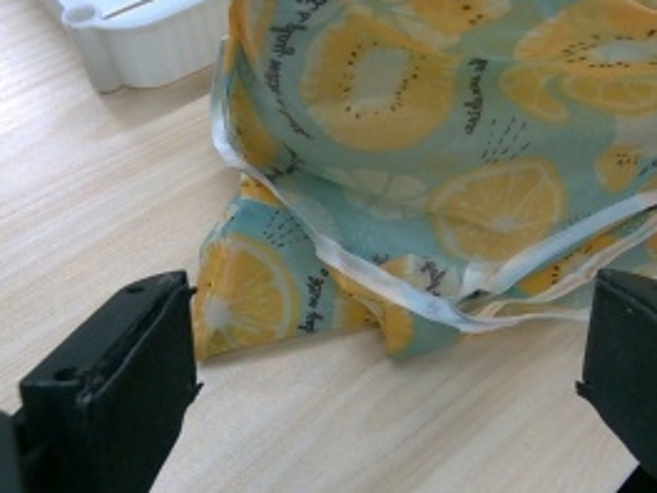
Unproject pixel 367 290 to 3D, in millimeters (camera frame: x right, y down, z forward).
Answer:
(12, 14, 169)

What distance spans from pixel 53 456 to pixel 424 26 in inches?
4.30

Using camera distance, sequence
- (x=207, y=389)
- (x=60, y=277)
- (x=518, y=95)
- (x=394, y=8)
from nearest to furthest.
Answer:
(x=394, y=8) → (x=518, y=95) → (x=207, y=389) → (x=60, y=277)

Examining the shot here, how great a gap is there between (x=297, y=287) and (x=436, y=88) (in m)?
0.07

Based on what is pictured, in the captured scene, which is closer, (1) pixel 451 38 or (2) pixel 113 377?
(2) pixel 113 377

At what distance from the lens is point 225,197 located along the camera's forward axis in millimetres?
226

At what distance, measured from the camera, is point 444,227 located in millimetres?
189

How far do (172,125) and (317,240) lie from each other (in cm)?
11.5

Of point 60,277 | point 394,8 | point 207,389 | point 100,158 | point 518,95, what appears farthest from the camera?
point 100,158

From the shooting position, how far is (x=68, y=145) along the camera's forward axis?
242mm

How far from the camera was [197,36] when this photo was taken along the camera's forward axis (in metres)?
0.25

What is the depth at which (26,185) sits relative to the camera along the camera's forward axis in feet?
0.75

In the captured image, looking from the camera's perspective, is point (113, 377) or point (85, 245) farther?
point (85, 245)

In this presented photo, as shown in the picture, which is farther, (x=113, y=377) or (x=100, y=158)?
(x=100, y=158)

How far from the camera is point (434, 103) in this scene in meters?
0.15

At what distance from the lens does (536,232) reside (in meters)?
0.19

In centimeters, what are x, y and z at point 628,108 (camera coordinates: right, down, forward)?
(9.4, -4.3, 16.7)

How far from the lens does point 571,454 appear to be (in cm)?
16.8

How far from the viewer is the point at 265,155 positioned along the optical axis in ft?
0.63

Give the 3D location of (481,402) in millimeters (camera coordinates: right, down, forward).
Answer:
(51, 52, 178)

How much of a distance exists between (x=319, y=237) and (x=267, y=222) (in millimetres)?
18

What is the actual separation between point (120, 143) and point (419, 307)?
6.14 inches

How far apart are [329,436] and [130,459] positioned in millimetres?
106
